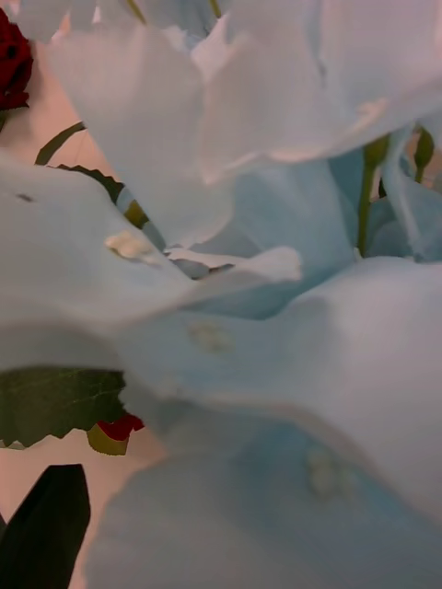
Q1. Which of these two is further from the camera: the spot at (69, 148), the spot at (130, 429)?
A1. spot at (69, 148)

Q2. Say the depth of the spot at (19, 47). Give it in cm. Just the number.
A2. 28.5

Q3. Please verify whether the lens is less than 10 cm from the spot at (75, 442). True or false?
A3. false

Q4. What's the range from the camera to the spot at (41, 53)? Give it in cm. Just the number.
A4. 29.7

